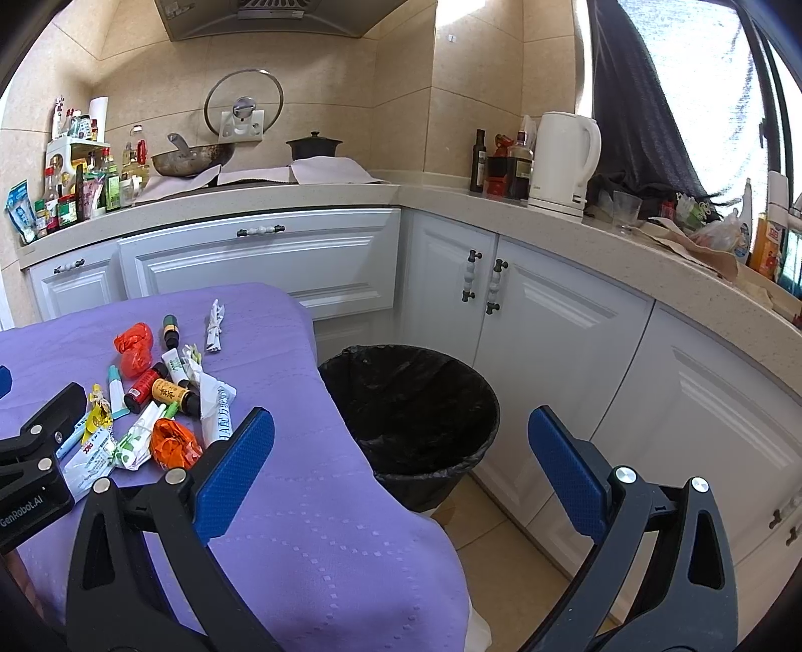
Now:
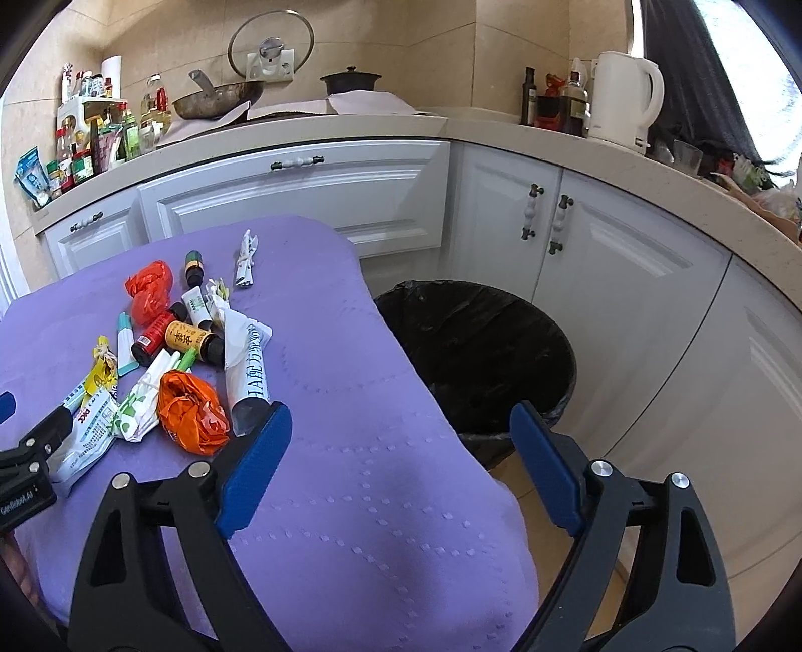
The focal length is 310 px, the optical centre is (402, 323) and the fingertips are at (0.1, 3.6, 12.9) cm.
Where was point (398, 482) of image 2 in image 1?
[326, 502]
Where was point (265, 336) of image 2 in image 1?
[231, 396]
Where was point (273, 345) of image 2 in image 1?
[238, 402]
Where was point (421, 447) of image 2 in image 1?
[344, 478]
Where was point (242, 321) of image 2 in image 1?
[214, 383]
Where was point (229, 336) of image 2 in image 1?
[204, 394]
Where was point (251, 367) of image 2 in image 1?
[221, 419]
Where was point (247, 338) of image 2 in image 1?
[218, 397]
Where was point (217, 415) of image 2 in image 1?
[197, 452]
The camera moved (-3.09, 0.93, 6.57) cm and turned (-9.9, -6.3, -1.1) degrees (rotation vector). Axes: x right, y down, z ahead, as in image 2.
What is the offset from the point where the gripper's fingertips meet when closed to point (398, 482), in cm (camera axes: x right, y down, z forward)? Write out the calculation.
Same point in image 1: (326, 502)
Lens distortion: too large to triangulate
Depth by eye: about 14.3 cm
Right of the camera: about -0.2 cm
Down from the camera: about 8.1 cm
From the fingertips = (right, down, depth) - fingertips = (-0.2, 8.1, 14.3) - (0.1, 3.6, 12.9) = (-0.3, 4.5, 1.4) cm
Between the fingers? no
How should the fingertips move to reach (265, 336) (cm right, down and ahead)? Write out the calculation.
Same point in image 1: (231, 396)
Lens distortion: too large to triangulate
Depth by eye: about 22.1 cm
Right of the camera: about -10.4 cm
Down from the camera: about 1.0 cm
From the fingertips = (right, down, depth) - fingertips = (-10.4, 1.0, 22.1) - (0.1, 3.6, 12.9) = (-10.5, -2.6, 9.2) cm
Between the fingers? no
